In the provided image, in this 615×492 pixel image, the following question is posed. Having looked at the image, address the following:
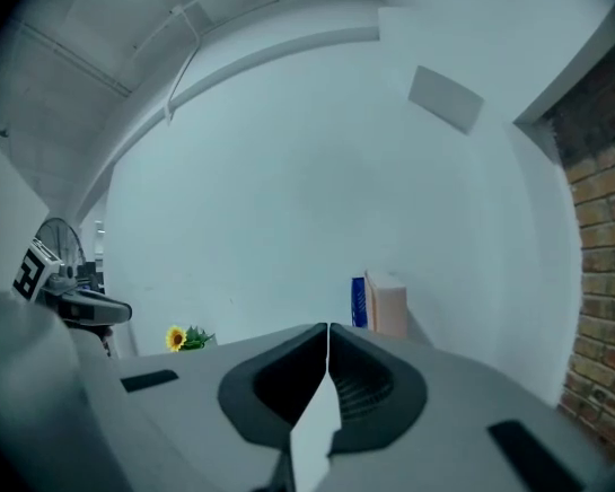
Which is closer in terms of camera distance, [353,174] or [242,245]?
[353,174]

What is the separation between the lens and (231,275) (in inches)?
21.50

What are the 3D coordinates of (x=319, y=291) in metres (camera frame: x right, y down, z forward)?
(0.033, 0.126, 0.460)

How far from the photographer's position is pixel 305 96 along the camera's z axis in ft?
1.718

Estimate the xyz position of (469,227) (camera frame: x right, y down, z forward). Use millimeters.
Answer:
(442, -51, 345)

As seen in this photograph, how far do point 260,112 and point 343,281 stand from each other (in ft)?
2.315

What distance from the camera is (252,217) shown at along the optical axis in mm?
539

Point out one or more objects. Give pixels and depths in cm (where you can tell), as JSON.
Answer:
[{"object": "folder", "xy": [388, 306]}, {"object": "holder", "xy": [359, 301], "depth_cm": 38.9}]

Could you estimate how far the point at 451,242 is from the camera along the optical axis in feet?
1.183

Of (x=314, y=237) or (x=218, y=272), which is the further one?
(x=218, y=272)

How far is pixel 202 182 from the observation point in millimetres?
622

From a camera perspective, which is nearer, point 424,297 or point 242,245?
point 424,297

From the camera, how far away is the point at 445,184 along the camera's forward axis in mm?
373

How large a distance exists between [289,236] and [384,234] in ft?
0.872

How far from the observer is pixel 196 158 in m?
0.653

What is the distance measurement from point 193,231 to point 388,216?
0.690 metres

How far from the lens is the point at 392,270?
0.406 metres

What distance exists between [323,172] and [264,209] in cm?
21.4
